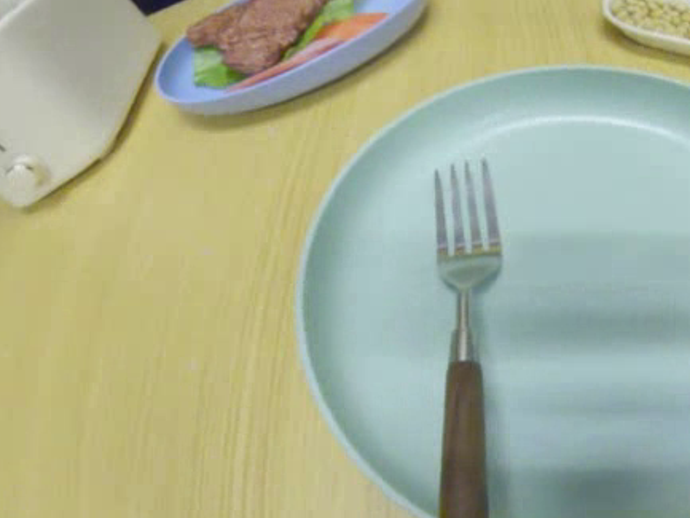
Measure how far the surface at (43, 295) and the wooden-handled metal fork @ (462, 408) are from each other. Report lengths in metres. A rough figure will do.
0.31
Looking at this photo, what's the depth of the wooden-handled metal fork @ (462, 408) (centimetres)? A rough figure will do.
14
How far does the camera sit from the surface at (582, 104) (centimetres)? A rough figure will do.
21
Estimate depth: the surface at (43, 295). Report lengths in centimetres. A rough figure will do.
32
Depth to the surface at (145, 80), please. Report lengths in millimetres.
444
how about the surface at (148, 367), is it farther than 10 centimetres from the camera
yes
